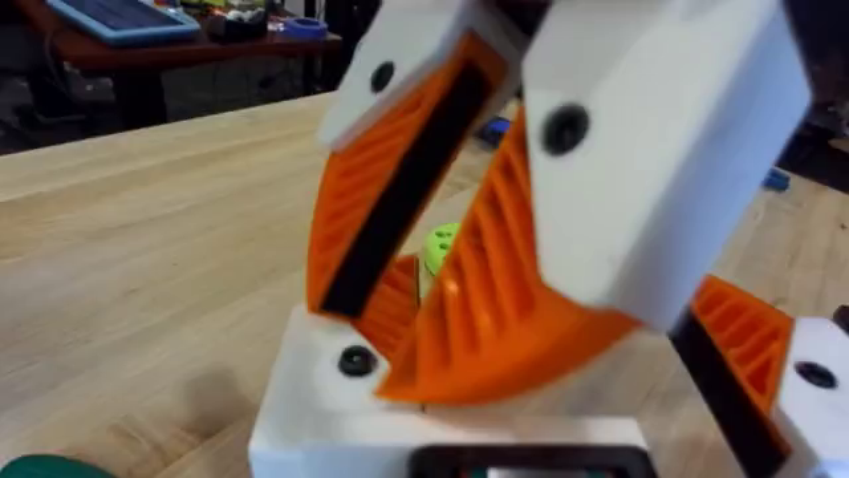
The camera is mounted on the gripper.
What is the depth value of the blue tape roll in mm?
Approximately 1296mm.
